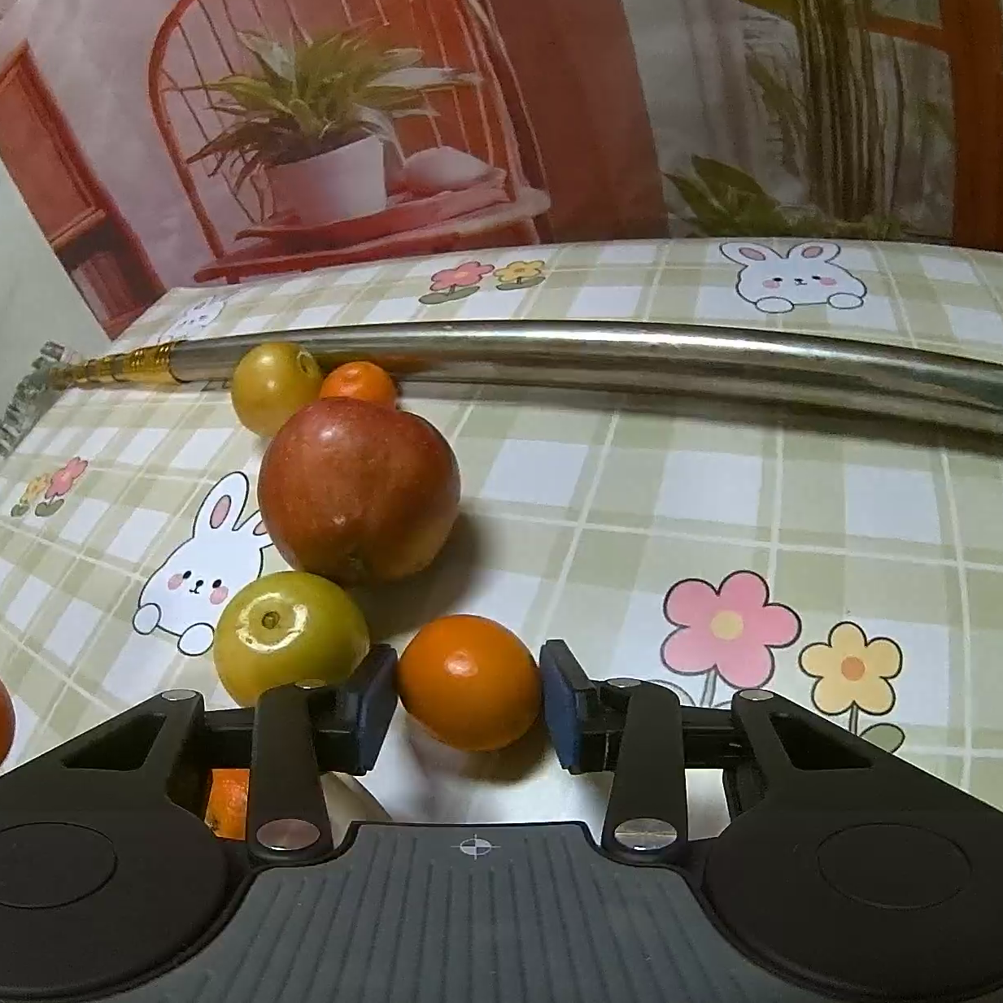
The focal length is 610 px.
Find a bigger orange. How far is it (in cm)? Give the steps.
Pixel: (466, 678)
Edges: (415, 636), (527, 729)
Apparent size = sqrt((527 - 415)^2 + (729 - 636)^2) = 146 px
Actual size: about 3.4 cm
Depth = focal length * actual size / apparent size = 610 * 3.4 / 146 = 14.2 cm
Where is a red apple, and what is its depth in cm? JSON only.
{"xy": [358, 486], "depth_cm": 17.9}
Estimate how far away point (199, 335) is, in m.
0.44
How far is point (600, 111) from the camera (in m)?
0.44
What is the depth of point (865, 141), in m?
0.36
